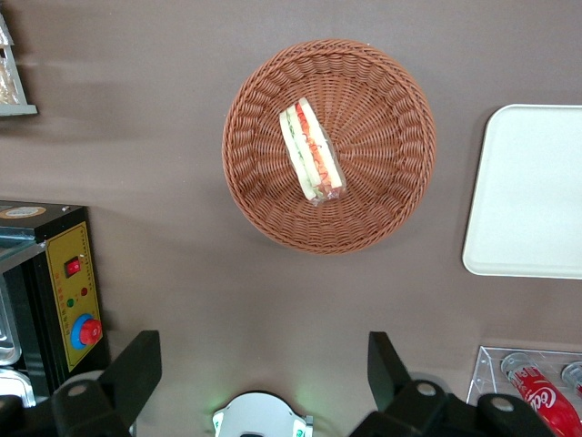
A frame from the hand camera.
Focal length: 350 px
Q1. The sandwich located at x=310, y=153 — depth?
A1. 443 millimeters

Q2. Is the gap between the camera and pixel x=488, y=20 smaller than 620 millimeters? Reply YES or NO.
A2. YES

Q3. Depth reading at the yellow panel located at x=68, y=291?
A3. 562 millimeters

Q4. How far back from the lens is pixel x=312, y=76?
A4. 493 millimeters

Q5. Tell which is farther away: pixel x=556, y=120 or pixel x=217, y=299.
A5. pixel x=217, y=299

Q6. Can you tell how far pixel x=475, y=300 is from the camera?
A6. 601 millimeters

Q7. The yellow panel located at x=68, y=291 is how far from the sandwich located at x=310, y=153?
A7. 447 millimeters

